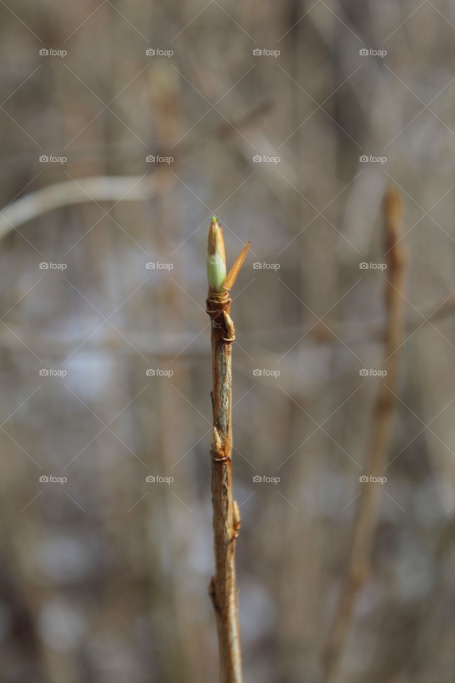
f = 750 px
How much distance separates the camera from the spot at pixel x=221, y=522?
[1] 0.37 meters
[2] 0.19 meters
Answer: 2
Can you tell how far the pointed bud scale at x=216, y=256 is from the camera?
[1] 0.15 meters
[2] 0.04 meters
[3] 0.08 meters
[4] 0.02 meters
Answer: 1
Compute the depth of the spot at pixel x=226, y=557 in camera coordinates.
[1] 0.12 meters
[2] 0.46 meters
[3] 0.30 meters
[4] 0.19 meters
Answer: 4
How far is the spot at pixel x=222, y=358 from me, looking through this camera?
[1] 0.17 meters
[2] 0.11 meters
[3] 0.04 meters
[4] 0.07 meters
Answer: 1
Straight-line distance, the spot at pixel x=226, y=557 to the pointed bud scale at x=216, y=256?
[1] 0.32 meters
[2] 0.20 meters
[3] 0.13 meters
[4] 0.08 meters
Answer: 4
